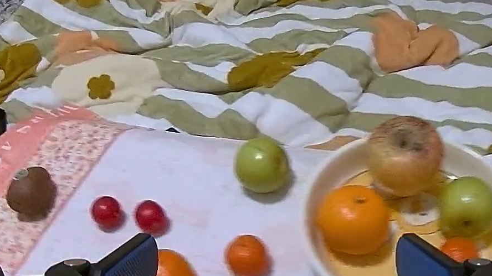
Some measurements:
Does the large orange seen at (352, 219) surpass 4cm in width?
yep
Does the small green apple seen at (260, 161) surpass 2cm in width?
yep
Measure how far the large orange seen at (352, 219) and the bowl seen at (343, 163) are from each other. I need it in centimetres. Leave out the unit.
8.6
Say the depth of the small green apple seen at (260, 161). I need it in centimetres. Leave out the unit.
38.2
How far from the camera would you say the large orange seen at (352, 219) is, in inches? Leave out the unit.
12.3
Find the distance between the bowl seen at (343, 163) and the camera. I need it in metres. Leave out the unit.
0.390
